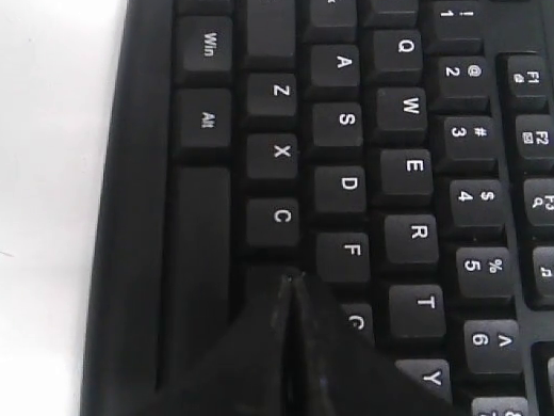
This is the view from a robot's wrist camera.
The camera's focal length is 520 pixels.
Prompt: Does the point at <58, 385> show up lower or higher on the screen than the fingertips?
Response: lower

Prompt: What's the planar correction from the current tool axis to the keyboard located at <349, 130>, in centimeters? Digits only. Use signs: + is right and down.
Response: (1.8, -3.7)

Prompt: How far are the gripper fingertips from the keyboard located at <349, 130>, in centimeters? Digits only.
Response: 6.6

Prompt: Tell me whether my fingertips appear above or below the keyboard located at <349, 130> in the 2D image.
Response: below

